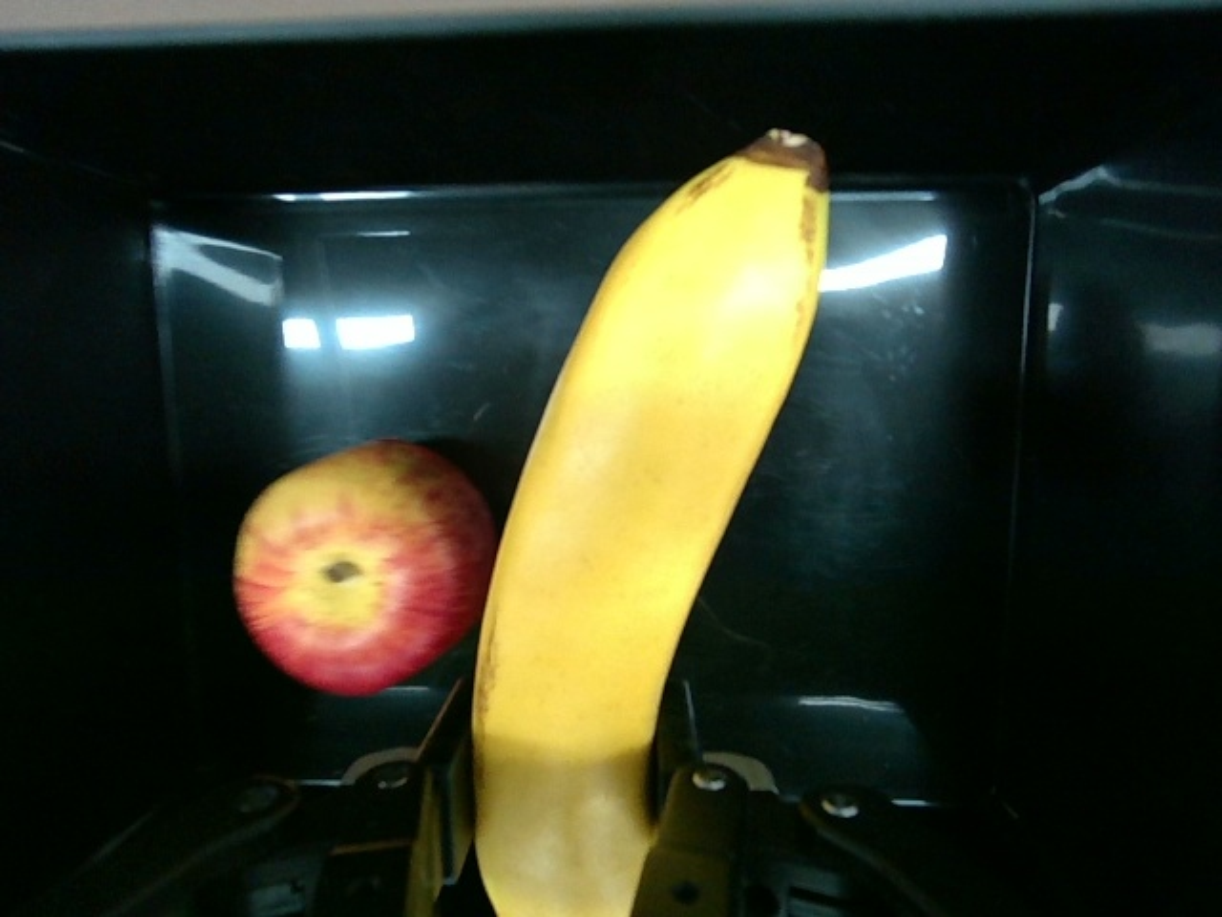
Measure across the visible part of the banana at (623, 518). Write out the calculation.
Actual size ≈ 3.4 cm
Edges: (517, 485), (716, 547)
Size in the image = √((716 - 517)² + (547 - 485)²) = 208 px
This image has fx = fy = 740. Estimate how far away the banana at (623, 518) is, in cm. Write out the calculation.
Depth = focal length × actual size / size in the image = 740 × 3.4 / 208 = 12.1 cm
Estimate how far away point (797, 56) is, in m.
0.15
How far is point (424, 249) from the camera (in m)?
0.25
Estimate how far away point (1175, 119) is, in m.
0.18
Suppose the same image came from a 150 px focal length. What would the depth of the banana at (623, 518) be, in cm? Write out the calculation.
Depth = focal length × actual size / size in the image = 150 × 3.4 / 208 = 2.5 cm
